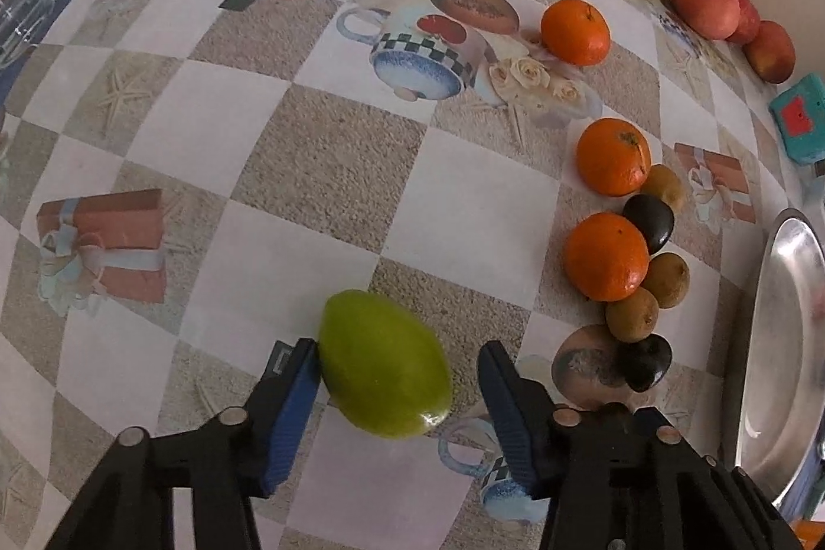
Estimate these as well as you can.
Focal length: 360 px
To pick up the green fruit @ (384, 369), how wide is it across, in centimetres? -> 3.7 cm
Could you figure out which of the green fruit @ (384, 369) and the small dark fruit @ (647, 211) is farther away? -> the small dark fruit
